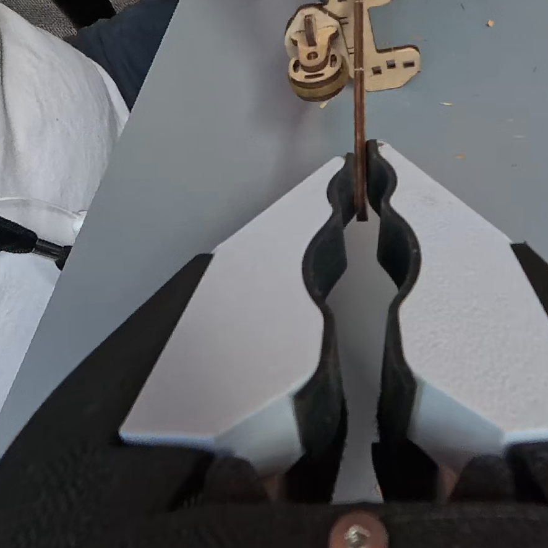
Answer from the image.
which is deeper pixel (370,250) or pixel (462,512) pixel (370,250)
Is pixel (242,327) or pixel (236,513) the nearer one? pixel (236,513)
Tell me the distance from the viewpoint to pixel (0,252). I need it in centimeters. 27.5 cm
